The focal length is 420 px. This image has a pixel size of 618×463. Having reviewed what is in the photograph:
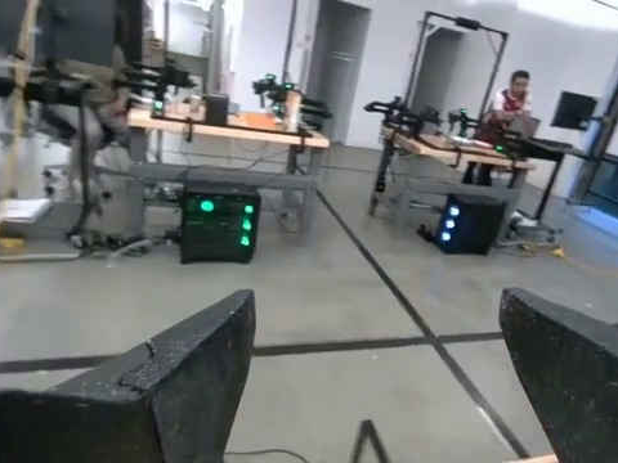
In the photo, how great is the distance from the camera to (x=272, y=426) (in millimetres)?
1631

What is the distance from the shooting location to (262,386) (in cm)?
181.0

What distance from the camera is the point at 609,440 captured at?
65mm

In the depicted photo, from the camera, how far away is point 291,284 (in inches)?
101.97

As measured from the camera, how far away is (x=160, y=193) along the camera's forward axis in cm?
280.7

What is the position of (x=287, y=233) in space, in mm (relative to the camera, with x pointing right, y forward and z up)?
(-157, 3278, -15)

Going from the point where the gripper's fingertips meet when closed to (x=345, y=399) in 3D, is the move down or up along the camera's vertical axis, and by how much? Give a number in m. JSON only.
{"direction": "down", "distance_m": 0.716}

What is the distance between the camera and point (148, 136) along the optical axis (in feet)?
8.326

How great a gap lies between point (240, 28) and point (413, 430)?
4503mm

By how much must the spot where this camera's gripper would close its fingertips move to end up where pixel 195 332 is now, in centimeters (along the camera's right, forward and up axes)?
(-4.0, -2.8, 0.1)

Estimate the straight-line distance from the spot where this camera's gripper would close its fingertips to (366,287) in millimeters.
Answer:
2647

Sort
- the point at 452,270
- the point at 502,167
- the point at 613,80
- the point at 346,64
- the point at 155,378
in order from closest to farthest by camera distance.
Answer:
1. the point at 155,378
2. the point at 452,270
3. the point at 502,167
4. the point at 613,80
5. the point at 346,64

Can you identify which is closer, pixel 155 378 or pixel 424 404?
pixel 155 378

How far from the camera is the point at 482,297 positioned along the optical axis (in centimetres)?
282.1

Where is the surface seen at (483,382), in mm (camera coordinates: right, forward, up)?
(881, 2024, -763)

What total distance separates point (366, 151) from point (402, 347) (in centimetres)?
418.3

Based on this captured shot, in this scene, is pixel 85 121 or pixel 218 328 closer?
pixel 218 328

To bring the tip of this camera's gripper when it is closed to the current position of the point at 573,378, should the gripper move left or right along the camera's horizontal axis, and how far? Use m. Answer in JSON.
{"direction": "right", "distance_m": 0.031}

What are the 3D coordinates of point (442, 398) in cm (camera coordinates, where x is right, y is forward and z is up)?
(62.1, 188.3, -77.6)

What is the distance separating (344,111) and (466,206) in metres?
2.971

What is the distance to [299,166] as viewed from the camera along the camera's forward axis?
9.983 feet

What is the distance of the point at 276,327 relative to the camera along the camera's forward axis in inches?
86.41

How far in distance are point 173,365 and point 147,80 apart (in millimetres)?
2856

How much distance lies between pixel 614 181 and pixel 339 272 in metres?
3.638

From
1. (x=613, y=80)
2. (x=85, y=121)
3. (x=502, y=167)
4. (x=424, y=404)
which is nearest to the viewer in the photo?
(x=424, y=404)

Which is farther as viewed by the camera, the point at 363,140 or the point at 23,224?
the point at 363,140

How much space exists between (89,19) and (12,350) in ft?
5.190
